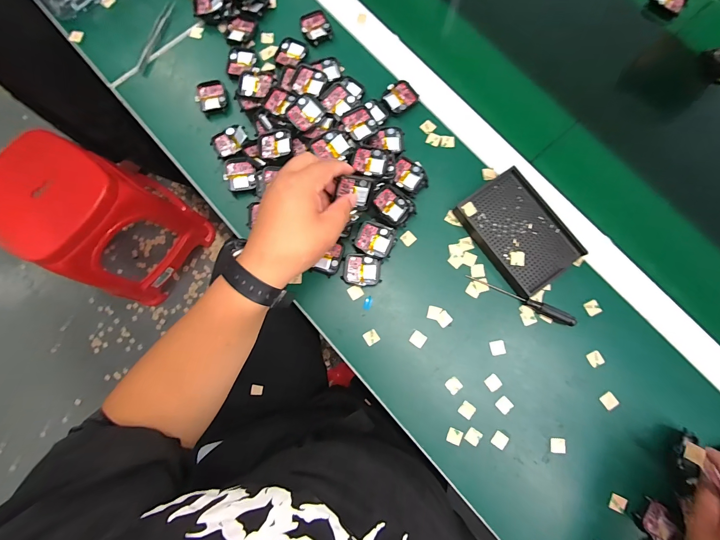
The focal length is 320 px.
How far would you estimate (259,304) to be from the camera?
1.021 feet

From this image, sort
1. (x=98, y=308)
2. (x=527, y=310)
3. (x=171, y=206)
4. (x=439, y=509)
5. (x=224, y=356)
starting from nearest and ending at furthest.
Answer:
(x=224, y=356), (x=439, y=509), (x=527, y=310), (x=171, y=206), (x=98, y=308)

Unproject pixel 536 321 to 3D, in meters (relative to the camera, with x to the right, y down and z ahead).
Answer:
(0.211, 0.062, 0.387)

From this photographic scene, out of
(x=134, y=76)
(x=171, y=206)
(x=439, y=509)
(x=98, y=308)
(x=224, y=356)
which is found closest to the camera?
(x=224, y=356)

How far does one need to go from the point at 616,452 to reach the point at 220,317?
450 mm

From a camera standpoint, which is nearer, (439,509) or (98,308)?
(439,509)

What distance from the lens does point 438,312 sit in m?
0.389

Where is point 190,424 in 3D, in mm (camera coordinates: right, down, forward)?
(-173, 158, 331)

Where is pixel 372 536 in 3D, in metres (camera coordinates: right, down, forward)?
(0.011, 0.231, 0.281)

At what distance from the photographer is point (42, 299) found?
1121 mm

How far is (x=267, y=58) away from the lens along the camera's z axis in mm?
444

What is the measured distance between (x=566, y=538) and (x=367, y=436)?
237mm

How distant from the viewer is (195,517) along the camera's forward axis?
0.230 m

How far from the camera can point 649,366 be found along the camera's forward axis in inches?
14.67

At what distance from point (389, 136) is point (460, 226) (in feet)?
0.475

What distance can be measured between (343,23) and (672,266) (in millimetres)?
734

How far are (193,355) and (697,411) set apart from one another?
54.1 cm

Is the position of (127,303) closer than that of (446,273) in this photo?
No

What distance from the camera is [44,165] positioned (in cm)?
72.7

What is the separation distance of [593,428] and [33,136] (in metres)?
1.149

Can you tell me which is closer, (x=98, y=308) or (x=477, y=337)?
(x=477, y=337)

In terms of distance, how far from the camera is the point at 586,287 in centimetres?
39.1

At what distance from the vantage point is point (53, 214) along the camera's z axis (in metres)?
0.756
